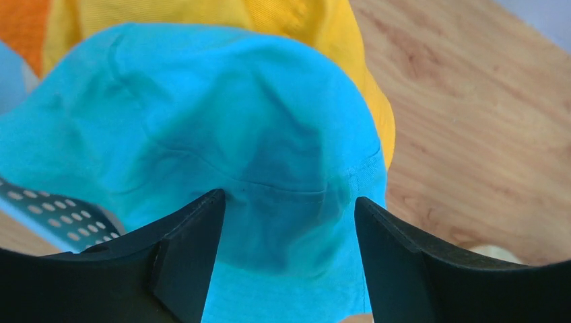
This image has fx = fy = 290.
Operator: Pick farther or closer: relative to the camera, which way must the teal hat at pixel (202, 121) move to reach the light blue basket at pixel (60, 219)?
A: farther
B: closer
Robot: A: farther
Operator: gripper stays still: does the light blue basket at pixel (60, 219) need to go right to line up with it?
A: No
B: Yes
Robot: B: Yes
Operator: Horizontally in the image, is the light blue basket at pixel (60, 219) on the left or the right of the yellow hat at pixel (303, 20)?
A: right
B: left
Robot: B: left
